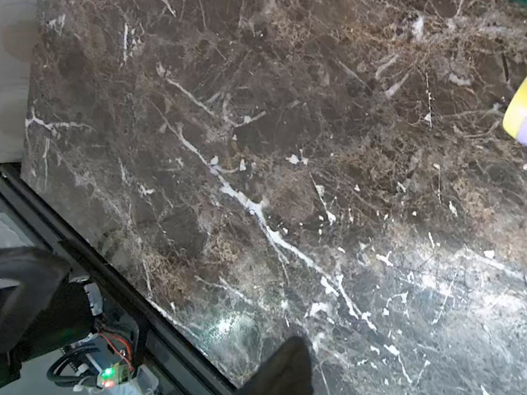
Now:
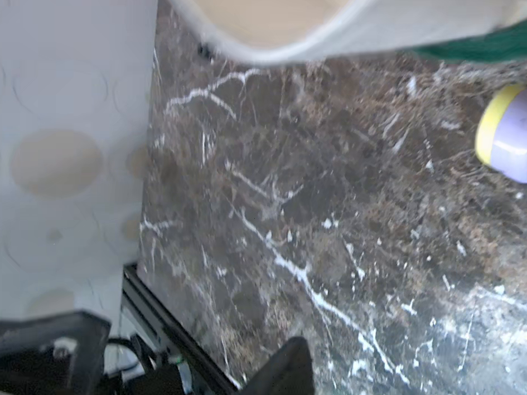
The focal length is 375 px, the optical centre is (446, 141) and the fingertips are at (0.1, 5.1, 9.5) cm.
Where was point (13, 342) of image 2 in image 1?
out of view
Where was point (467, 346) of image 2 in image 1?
[445, 302]
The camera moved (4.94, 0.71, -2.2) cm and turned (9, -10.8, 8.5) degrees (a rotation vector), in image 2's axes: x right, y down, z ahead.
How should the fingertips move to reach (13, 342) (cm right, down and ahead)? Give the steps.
In image 1: out of view, so can't triangulate
Depth by eye ~ 17.3 cm
Right of the camera ~ -20.0 cm
Down from the camera ~ 8.7 cm
From the fingertips = (right, down, depth) - fingertips = (-20.0, 8.7, 17.3) - (0.1, 5.1, 9.5) = (-20.1, 3.6, 7.8) cm
Between the fingers? no
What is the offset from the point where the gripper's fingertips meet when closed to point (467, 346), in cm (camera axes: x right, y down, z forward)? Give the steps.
In image 1: (445, 302)
Lens distortion: small
Corrected for the turn = (445, 302) rotated by (-9, 10.8, -8.5) degrees = (551, 375)
Parallax in x = 551 - 467 = 84 px
Pixels from centre = 551 - 446 = 105 px
Depth = (focal length * move right - pixels from centre * move ahead) / parallax = (375 * 4.94 - 105 * (-2.2)) / 84 = (1852.5 - (-231)) / 84 = 2083.5 / 84 = 24.8 cm
Right of the camera ~ 1.4 cm
Down from the camera ~ 12.6 cm
From the fingertips = (right, down, depth) - fingertips = (1.4, 12.6, 24.8) - (0.1, 5.1, 9.5) = (1.3, 7.5, 15.3) cm
Between the fingers? no
